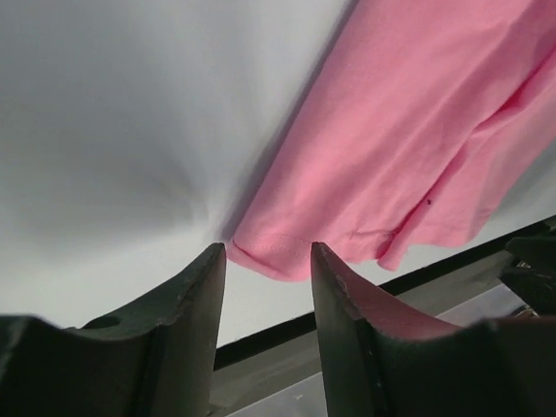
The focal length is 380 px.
What distance separates the spot at column 476, row 47 from the camera? Give it in metres. Answer in a sentence.
=> Along the camera's viewing axis, the spot at column 476, row 47 is 0.152 meters out.
Who's farther from the camera here, the spot at column 82, row 249 or the spot at column 268, row 2? Answer in a sentence.
=> Of the spot at column 82, row 249 and the spot at column 268, row 2, the more distant from the viewpoint is the spot at column 82, row 249.
What is the true 3D distance from the spot at column 476, row 47 to the spot at column 268, row 2? Give it in metres. Answer in a sentence.
=> Measured point to point, the spot at column 476, row 47 and the spot at column 268, row 2 are 0.096 meters apart.
What's the range from the camera to the spot at column 510, row 84? Give it in metres. Answer in a sentence.
=> By my estimate, the spot at column 510, row 84 is 0.169 meters from the camera.
